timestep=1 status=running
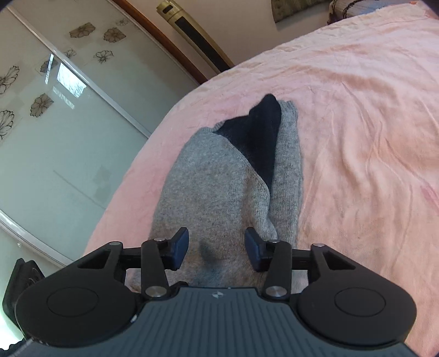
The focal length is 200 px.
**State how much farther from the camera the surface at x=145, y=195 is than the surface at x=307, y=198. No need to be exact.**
Something like 252 millimeters.

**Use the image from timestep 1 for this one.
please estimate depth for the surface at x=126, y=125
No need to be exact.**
I'd say 895 millimeters.

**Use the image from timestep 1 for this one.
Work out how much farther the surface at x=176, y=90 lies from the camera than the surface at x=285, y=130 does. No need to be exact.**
Something like 1032 millimeters.

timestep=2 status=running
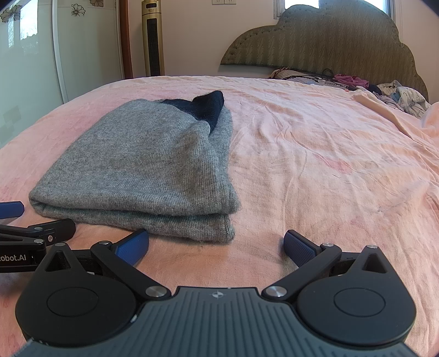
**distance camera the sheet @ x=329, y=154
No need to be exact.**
It's roughly 240 millimeters from the lens.

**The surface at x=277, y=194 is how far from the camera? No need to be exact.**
About 183 millimeters from the camera.

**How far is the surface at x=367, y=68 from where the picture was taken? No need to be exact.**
1023 millimeters or so.

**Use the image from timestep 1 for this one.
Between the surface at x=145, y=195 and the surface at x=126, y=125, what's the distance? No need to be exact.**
I'd say 639 millimeters.

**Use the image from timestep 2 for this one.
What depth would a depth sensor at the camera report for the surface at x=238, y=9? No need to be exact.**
Depth: 969 millimeters.

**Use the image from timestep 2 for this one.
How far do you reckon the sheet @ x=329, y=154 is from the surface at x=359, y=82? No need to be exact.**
It's about 1230 millimeters.

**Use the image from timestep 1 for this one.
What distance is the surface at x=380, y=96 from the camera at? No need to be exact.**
Its depth is about 159 millimeters.

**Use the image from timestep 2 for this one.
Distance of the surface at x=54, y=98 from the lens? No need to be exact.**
650 millimeters.

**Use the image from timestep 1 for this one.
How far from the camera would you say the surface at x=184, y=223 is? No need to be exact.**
190 millimeters, roughly.

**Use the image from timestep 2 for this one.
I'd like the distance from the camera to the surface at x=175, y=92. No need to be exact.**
The depth is 478 millimeters.

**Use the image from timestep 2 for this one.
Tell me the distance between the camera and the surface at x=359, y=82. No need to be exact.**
970 millimeters or so.

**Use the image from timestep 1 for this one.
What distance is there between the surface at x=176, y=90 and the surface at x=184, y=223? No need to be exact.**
Just about 1254 millimeters.

